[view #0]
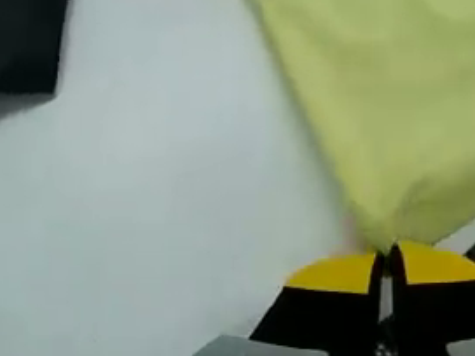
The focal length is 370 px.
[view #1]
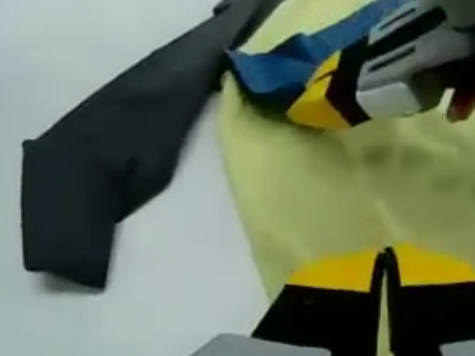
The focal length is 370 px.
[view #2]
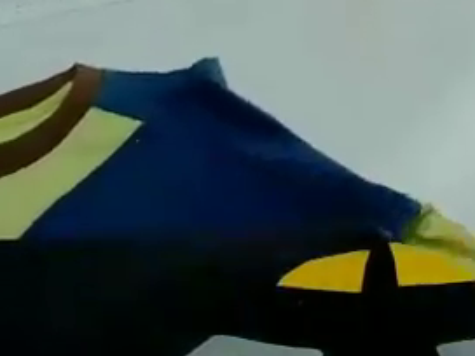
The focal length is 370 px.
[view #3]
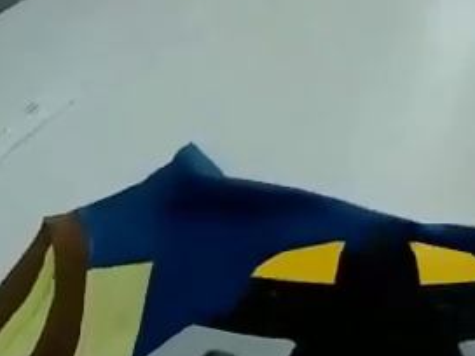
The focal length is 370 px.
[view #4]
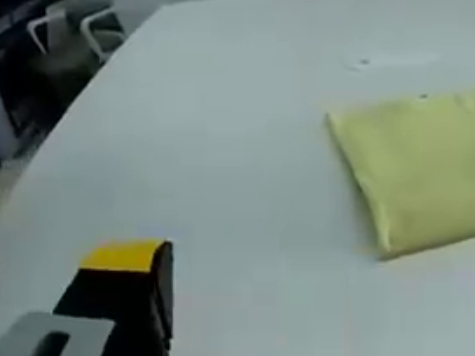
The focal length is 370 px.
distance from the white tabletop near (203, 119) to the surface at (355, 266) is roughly twenty-eight centimetres
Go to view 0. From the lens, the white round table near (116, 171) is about fourteen centimetres away.
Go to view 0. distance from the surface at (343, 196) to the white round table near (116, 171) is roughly eight centimetres
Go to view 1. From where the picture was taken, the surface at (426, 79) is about fifteen centimetres away.
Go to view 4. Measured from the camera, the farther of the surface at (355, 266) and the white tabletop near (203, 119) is the white tabletop near (203, 119).
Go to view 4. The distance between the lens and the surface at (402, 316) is twenty-two centimetres.
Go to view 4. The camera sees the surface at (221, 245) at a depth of thirty centimetres.
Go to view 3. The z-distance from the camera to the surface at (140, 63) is thirty-two centimetres.
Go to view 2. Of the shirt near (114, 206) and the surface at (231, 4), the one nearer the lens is the shirt near (114, 206).
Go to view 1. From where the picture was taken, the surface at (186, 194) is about twenty-three centimetres away.
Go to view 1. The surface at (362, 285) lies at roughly nine centimetres from the camera.
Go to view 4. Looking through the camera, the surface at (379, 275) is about twenty-five centimetres away.
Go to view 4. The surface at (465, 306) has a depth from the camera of twenty-one centimetres.
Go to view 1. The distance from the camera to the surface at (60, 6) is thirty-nine centimetres.
